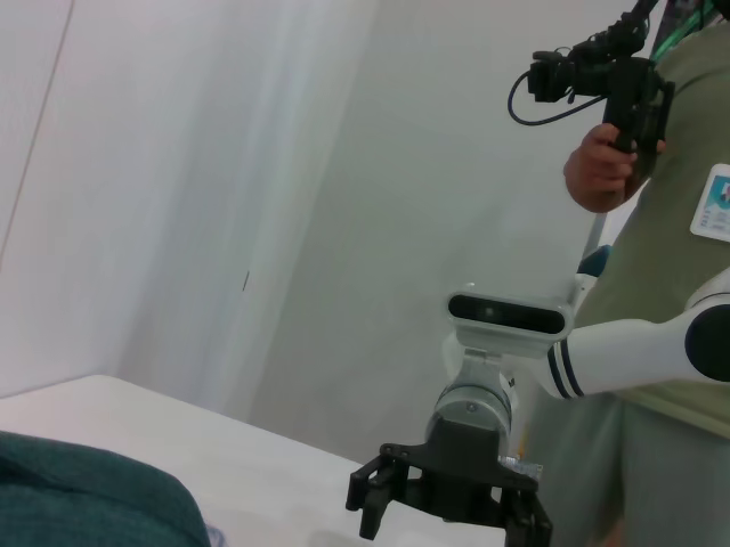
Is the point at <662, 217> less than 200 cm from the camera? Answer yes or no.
Yes
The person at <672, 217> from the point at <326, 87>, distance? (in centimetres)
81.5 cm
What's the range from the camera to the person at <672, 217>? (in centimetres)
88.7 cm
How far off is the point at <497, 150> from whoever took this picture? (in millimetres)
1675 mm
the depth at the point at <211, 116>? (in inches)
38.6 in
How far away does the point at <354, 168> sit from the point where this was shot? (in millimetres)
1694 mm
